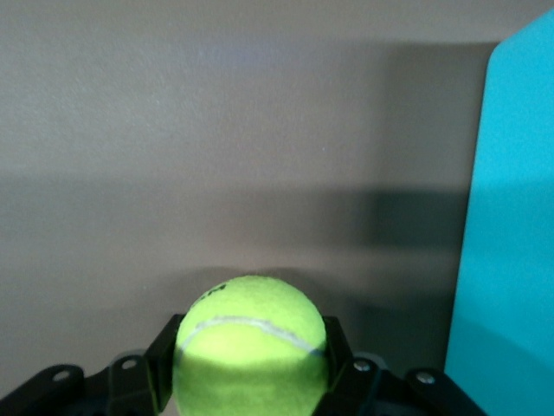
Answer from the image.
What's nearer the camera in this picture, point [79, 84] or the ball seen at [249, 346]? The ball seen at [249, 346]
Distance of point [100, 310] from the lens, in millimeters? 166 mm
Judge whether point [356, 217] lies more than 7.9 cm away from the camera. Yep
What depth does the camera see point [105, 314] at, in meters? 0.167 m
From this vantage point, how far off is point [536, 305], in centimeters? 12.0 cm
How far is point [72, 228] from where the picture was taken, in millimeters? 160 mm
